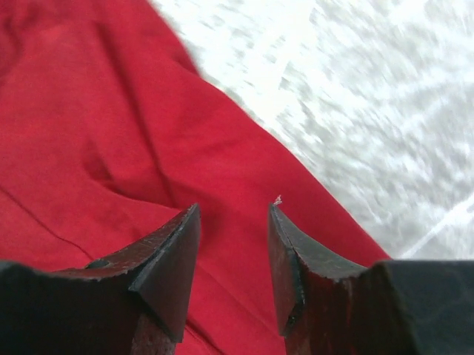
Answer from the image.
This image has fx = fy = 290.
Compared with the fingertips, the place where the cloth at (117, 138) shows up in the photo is higher.
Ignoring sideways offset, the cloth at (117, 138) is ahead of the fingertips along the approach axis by 7.7 cm.
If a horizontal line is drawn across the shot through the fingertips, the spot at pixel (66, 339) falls below it.
